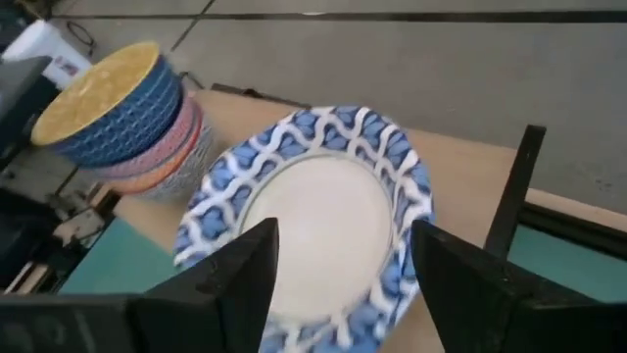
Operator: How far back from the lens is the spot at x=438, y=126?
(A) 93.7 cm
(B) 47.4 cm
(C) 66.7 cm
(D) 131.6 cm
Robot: (D)
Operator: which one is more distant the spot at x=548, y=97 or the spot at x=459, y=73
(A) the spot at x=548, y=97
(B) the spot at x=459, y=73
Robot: (B)
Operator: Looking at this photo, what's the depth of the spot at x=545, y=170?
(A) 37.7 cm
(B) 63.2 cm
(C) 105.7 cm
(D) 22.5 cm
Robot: (C)
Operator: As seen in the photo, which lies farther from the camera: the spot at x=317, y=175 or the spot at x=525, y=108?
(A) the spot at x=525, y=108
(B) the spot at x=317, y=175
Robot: (A)
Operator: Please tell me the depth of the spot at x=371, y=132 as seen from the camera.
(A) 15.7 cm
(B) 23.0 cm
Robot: (B)
